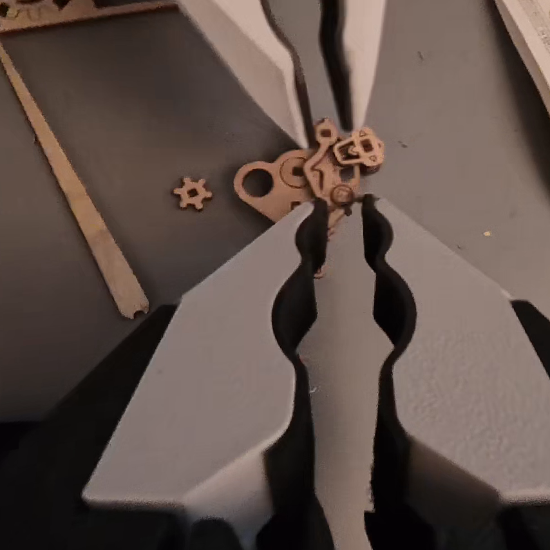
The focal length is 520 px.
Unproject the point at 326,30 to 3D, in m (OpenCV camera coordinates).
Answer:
(0.015, -0.066, 0.135)

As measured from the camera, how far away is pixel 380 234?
0.116 meters

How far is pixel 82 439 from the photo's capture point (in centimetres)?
7.7

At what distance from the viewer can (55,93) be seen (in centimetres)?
18.5

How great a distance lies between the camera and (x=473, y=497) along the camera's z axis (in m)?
0.063

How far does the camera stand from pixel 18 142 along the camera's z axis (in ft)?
0.591

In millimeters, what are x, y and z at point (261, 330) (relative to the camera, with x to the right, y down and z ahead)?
(-1, 9, 91)

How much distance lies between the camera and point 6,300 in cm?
16.9

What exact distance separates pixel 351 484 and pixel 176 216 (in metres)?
0.103

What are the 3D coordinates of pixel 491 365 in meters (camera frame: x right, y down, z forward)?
(0.035, 0.014, 0.079)

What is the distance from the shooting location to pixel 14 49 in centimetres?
18.7

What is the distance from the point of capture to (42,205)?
0.578ft

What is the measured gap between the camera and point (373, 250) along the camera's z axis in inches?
4.75
